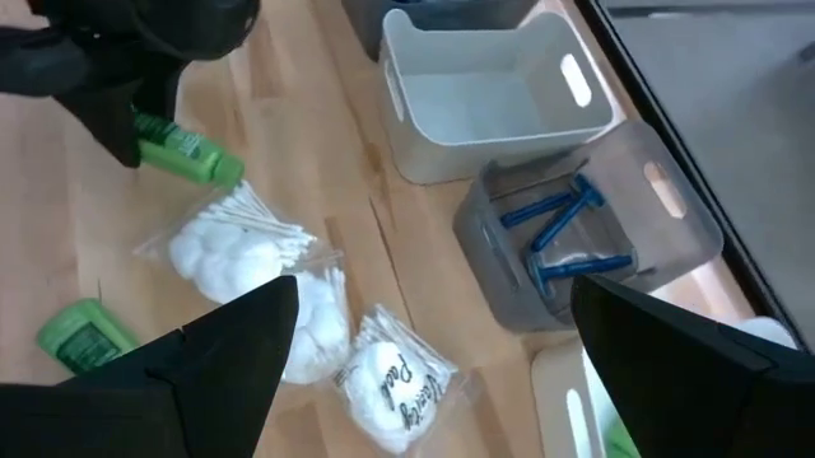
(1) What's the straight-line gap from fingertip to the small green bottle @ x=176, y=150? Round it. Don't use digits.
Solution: Ten inches.
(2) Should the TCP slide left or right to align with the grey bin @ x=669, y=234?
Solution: Right.
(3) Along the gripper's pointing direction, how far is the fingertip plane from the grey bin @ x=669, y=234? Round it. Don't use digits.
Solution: Ten inches.
